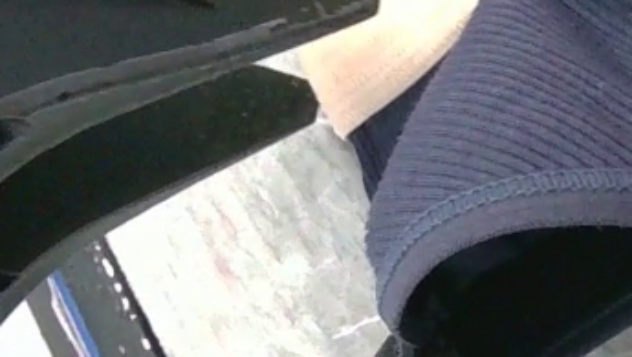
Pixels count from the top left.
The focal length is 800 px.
- How far off is pixel 6,182 from whoever took this picture, in mm? A rough figure will do.
- 200mm
- Depth of pixel 521,255 minus depth of pixel 620,94, in mm? A rough figure will do.
- 39mm
- What's the as-the-crow-flies distance from pixel 532,108 to pixel 621,151, in mm? A rough figure will do.
- 16mm
- Estimate how far from the lens pixel 621,151 is. I need it in mm. A rough figure will do.
- 107mm
- Looking at this photo, is pixel 532,108 farther from the camera than pixel 211,264?
- no
- How far is pixel 233,17 from me, looking through this camera, in mm? A rough figure will do.
- 155mm
